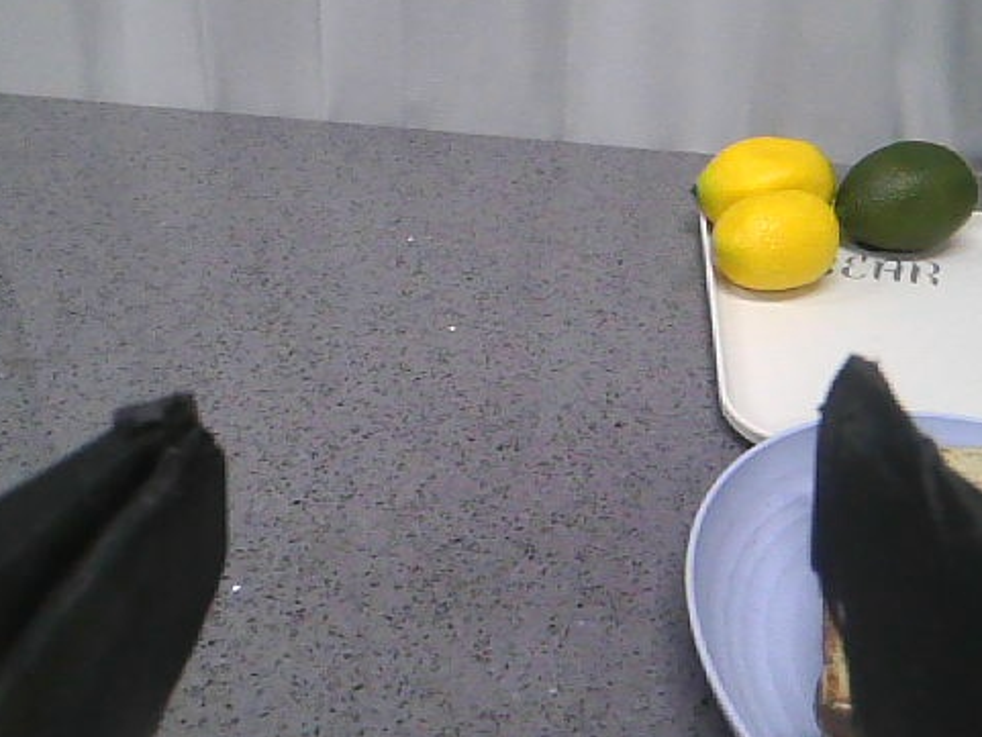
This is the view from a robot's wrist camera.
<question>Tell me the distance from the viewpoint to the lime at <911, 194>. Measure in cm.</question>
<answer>About 58.9 centimeters.</answer>
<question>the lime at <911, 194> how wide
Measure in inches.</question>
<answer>3.2 inches or so.</answer>
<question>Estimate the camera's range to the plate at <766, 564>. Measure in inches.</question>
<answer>Close to 14.9 inches.</answer>
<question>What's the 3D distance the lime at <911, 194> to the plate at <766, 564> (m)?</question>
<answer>Just about 0.291 meters.</answer>
